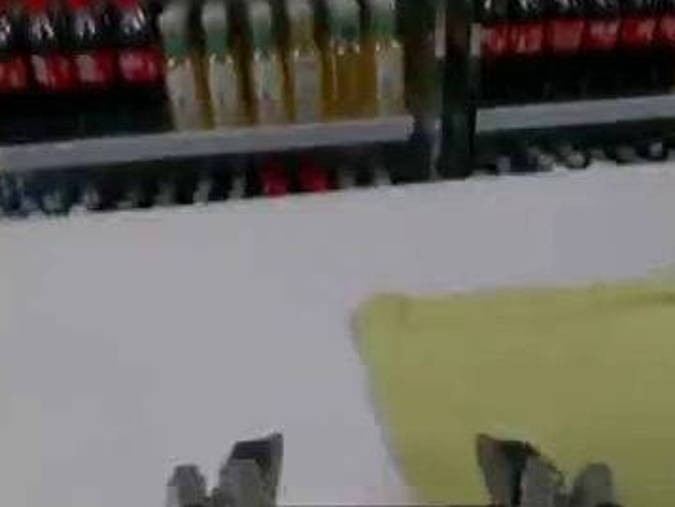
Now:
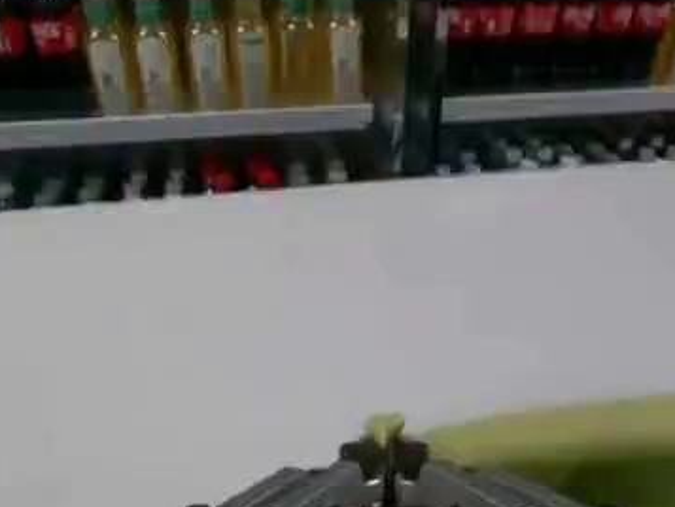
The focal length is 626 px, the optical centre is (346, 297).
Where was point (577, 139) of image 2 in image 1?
[608, 144]
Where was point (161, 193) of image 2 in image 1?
[225, 198]
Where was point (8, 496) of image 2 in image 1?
[155, 396]
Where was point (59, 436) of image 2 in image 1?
[183, 362]
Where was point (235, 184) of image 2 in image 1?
[289, 189]
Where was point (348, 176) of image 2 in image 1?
[392, 180]
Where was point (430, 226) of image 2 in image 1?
[454, 219]
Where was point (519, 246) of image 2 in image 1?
[525, 234]
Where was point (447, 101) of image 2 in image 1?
[481, 113]
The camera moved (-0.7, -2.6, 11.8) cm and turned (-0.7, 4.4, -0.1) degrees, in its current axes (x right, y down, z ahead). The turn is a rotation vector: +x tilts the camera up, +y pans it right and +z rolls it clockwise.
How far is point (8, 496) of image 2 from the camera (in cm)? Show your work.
Match in image 1: (155, 396)
Lens distortion: small
With the camera's turn undone = (155, 396) rotated by (0.7, -4.4, 0.1) degrees = (101, 390)
Parallax in y = 390 - 496 = -106 px
Pixels from centre = 390 - 297 = 93 px
Depth = (focal length * move down - pixels from centre * move ahead) / parallax = (626 * (-2.6) - 93 * 11.8) / (-106) = (-1627.6 - 1097.4) / (-106) = -2725 / (-106) = 25.7 cm
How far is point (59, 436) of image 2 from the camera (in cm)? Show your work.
Match in image 1: (183, 362)
Lens distortion: small
With the camera's turn undone = (183, 362) rotated by (0.7, -4.4, 0.1) degrees = (131, 355)
Parallax in y = 355 - 436 = -81 px
Pixels from centre = 355 - 297 = 58 px
Depth = (focal length * move down - pixels from centre * move ahead) / parallax = (626 * (-2.6) - 58 * 11.8) / (-81) = (-1627.6 - 684.4) / (-81) = -2312 / (-81) = 28.5 cm
